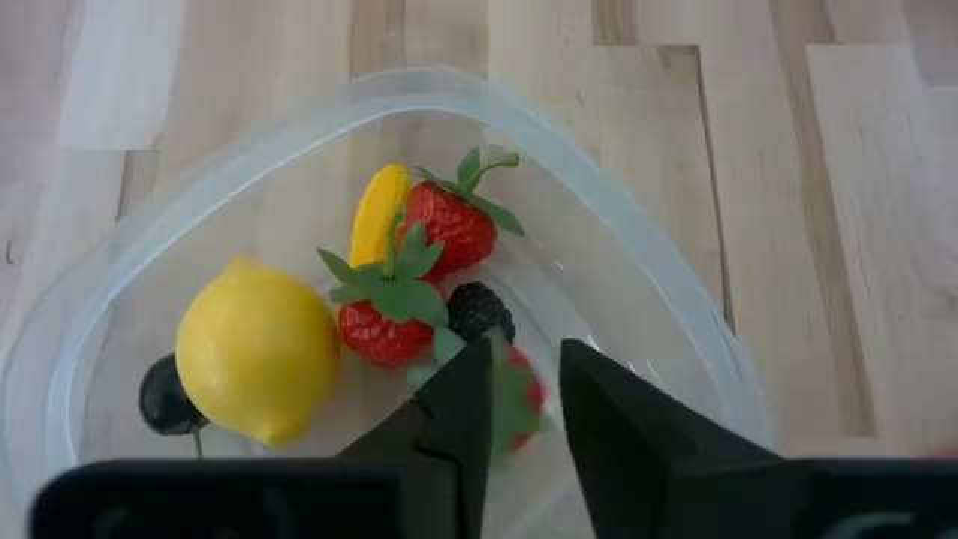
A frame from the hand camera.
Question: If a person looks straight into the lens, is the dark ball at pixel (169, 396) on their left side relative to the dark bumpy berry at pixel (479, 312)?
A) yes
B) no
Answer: B

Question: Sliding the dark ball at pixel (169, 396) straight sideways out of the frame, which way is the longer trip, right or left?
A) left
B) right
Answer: B

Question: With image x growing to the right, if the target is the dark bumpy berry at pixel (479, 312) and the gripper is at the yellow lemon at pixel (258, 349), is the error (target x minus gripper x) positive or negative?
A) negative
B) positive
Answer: B

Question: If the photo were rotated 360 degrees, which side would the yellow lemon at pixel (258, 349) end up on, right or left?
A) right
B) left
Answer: B

